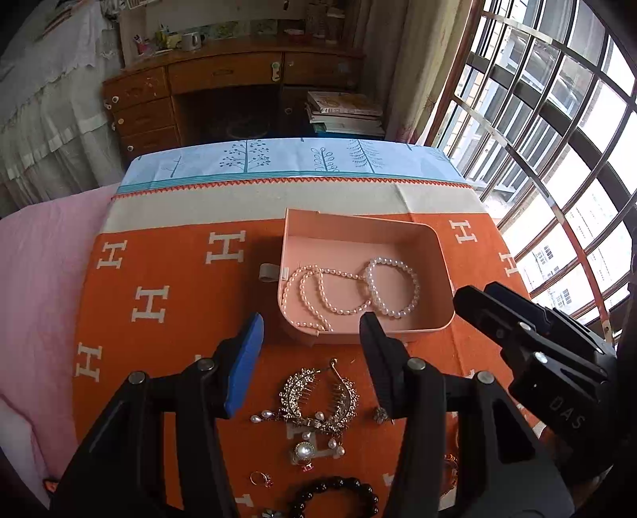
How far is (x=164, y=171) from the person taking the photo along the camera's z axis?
350mm

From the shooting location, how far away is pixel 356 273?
0.913ft

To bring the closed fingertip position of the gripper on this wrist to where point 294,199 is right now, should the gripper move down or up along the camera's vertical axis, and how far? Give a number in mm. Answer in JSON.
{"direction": "up", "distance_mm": 106}

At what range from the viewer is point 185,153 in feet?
1.252

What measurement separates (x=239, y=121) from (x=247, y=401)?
1387 mm

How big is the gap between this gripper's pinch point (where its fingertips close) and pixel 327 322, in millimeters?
120

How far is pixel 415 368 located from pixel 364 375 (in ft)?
0.547

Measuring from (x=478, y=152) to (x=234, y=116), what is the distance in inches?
47.27

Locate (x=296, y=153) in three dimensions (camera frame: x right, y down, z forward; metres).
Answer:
(-0.029, -0.167, 0.400)

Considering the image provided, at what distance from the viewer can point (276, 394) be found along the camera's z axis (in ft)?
0.653

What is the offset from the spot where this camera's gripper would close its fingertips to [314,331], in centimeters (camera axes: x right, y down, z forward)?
(0.2, 3.0, 6.0)

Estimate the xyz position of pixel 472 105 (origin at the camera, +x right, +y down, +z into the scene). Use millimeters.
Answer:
(556, -504, 606)

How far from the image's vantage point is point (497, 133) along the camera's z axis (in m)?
0.529

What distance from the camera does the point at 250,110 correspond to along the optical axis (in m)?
1.157

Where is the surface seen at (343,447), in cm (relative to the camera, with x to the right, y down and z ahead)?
(2.9, 18.6, 17.4)

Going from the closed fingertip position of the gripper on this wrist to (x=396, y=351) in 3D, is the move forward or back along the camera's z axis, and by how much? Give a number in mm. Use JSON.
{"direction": "back", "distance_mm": 45}

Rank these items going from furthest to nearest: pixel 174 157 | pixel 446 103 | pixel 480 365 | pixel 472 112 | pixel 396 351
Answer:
pixel 446 103, pixel 472 112, pixel 174 157, pixel 480 365, pixel 396 351

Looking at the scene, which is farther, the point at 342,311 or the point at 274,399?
the point at 342,311

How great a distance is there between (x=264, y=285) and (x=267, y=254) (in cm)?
3.9

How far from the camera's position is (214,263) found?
26.8cm

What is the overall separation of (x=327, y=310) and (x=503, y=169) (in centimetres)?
70.7

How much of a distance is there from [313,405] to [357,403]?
0.136 ft

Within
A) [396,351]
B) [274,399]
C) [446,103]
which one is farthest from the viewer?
[446,103]

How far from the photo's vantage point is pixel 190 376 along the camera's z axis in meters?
0.068

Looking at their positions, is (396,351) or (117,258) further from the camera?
(117,258)

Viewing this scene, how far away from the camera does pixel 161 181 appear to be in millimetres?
337

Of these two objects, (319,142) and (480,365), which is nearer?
(480,365)
